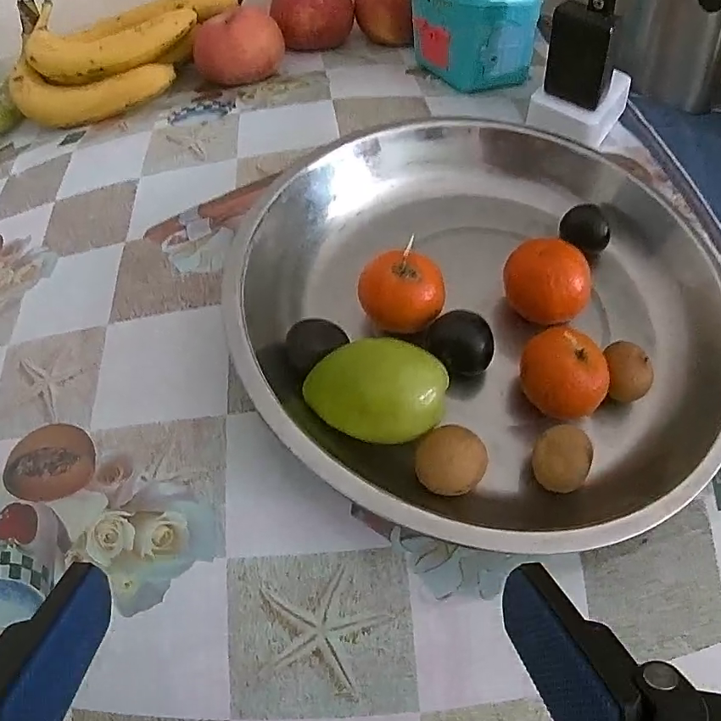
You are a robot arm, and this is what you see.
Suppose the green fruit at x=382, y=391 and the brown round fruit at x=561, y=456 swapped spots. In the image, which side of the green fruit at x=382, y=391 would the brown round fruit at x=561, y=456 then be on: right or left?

left

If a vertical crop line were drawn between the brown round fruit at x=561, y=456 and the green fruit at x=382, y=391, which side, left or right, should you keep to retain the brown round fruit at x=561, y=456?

right

